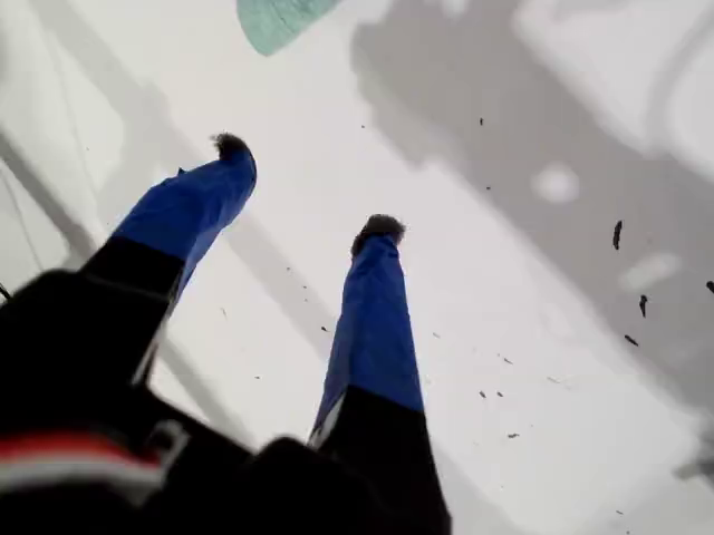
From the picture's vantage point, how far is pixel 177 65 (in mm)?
271

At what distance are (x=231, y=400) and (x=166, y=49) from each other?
0.808 feet

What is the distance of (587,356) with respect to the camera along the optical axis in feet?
0.745

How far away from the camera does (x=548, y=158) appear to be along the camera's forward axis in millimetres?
196

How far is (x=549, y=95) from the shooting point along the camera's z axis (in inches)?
7.29

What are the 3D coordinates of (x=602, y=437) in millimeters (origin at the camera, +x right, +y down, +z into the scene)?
(109, 75, 242)

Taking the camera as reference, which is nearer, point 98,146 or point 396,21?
point 396,21

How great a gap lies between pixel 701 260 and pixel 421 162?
0.345 feet

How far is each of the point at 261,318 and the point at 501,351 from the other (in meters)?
0.150

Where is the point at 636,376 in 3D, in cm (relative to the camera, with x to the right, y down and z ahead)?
(11.3, 4.3, 22.0)

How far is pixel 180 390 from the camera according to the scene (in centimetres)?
44.4

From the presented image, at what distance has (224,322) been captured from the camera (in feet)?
1.180

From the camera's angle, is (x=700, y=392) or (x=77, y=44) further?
(x=77, y=44)

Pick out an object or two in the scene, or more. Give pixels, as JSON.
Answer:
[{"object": "t-shirt", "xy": [275, 19]}]

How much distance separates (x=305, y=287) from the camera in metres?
0.300

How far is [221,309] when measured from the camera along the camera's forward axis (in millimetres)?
353

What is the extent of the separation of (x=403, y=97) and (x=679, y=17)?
93mm

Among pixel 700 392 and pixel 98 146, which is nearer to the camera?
pixel 700 392
